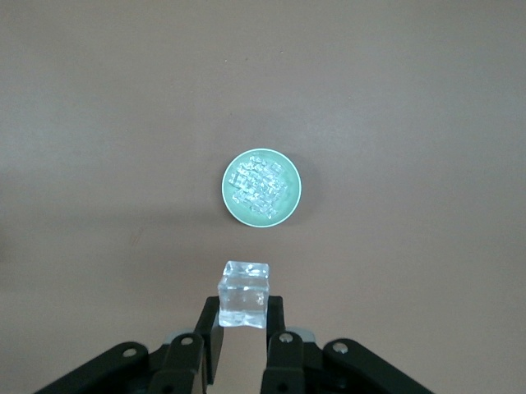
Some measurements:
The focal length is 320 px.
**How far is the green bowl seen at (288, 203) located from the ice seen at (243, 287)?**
About 16.2 in

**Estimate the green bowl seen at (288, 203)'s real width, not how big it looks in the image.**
About 5.3 in

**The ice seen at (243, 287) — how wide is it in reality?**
About 0.9 in

